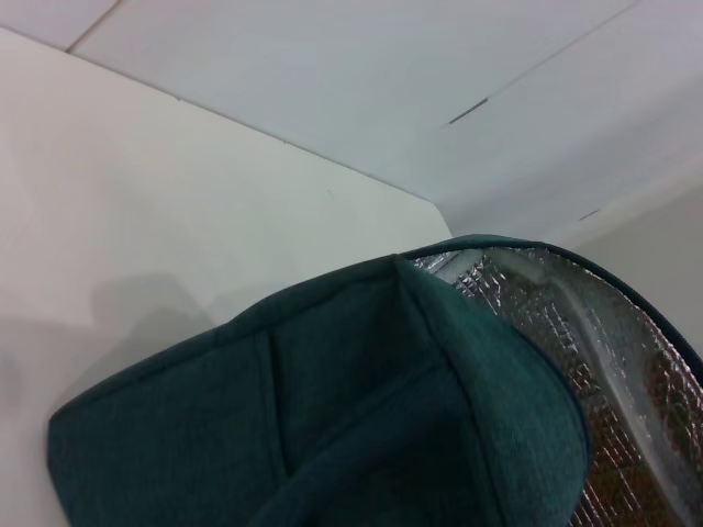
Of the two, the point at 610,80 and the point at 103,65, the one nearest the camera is the point at 103,65.
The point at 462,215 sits 37.3 in from the camera.
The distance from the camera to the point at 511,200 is 37.9 in.
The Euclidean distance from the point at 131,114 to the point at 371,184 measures 13.1 in.
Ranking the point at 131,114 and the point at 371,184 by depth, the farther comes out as the point at 371,184.
